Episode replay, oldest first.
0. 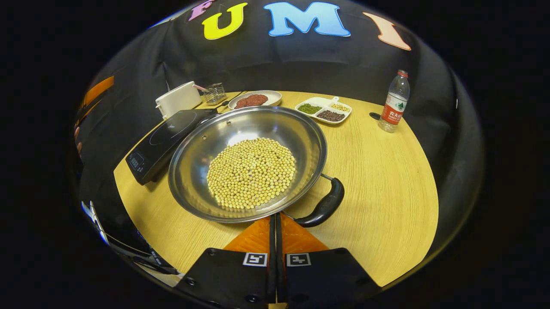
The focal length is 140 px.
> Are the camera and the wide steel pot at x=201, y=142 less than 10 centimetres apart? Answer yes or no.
No.
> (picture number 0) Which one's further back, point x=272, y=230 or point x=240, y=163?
Out of point x=272, y=230 and point x=240, y=163, the one further from the camera is point x=240, y=163.
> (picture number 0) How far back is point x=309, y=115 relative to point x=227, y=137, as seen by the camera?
Point x=309, y=115 is more remote from the camera than point x=227, y=137 by 7.6 centimetres.
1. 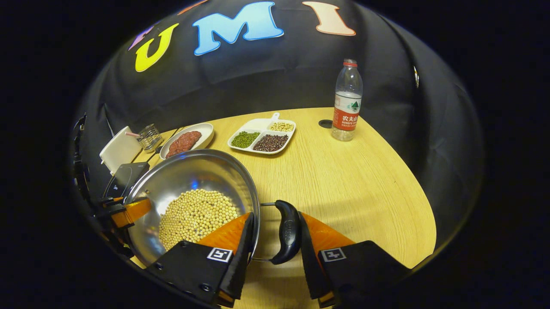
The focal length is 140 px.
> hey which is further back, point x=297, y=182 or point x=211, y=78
As for point x=297, y=182 and point x=211, y=78, the farther away is point x=211, y=78.
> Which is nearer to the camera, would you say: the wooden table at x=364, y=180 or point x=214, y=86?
Looking at the wooden table at x=364, y=180 and point x=214, y=86, what sits nearer the lens is the wooden table at x=364, y=180.
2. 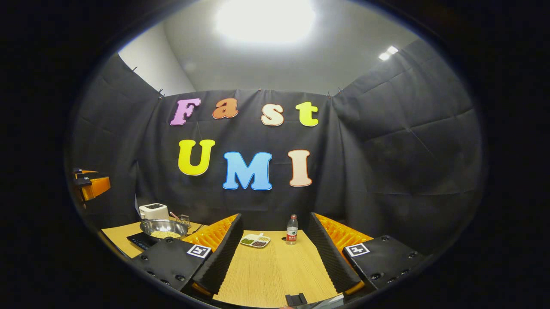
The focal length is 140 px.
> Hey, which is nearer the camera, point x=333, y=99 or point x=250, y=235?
Between point x=333, y=99 and point x=250, y=235, the one more in the foreground is point x=250, y=235.
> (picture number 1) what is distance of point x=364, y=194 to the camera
The camera is separated from point x=364, y=194 by 18.9 centimetres.
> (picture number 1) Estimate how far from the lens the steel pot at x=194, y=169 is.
The camera sees the steel pot at x=194, y=169 at a depth of 22.5 centimetres.
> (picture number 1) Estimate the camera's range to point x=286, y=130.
Measured from the camera, point x=286, y=130 is 35.9 centimetres away.
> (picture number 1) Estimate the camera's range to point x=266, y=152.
The scene depth at point x=266, y=152 is 29.3 centimetres.
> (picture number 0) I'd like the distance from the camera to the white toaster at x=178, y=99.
The scene depth at the white toaster at x=178, y=99 is 48.9 centimetres.
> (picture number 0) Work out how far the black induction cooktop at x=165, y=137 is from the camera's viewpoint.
From where the picture was taken, the black induction cooktop at x=165, y=137 is about 32.0 centimetres away.
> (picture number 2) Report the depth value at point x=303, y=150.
The estimated depth of point x=303, y=150 from the camera is 107.1 centimetres.
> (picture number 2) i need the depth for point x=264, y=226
Point x=264, y=226 appears at a camera distance of 89.2 centimetres.
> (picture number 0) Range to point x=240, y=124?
Point x=240, y=124 appears at a camera distance of 29.6 centimetres.
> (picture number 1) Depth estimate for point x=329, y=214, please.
The camera sees point x=329, y=214 at a depth of 17.7 centimetres.
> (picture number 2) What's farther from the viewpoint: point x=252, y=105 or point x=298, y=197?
As for point x=252, y=105 and point x=298, y=197, the farther away is point x=252, y=105.
